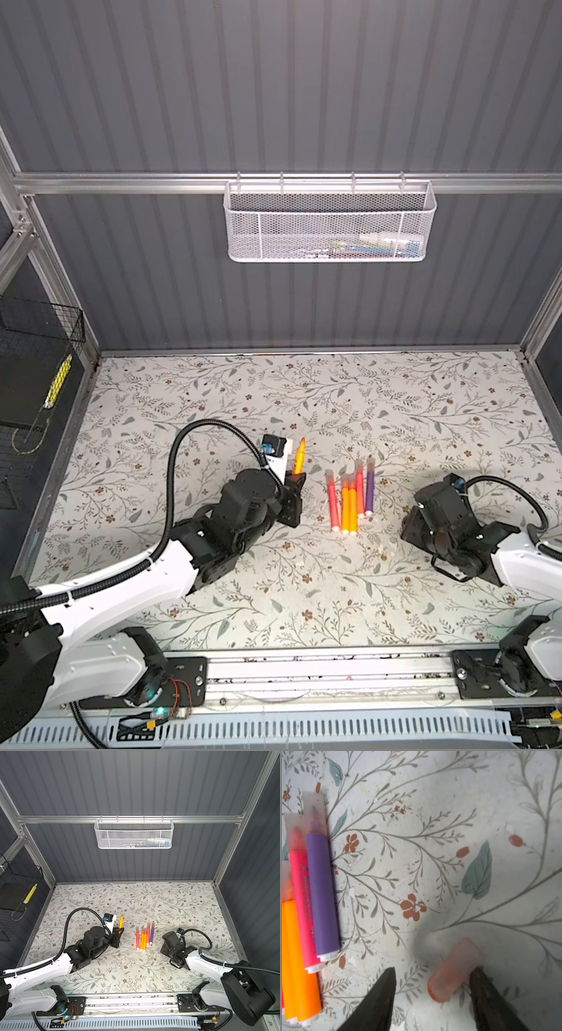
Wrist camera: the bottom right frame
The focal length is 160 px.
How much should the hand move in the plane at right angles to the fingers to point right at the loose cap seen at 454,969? Right: 1.4 cm, up: 0.2 cm
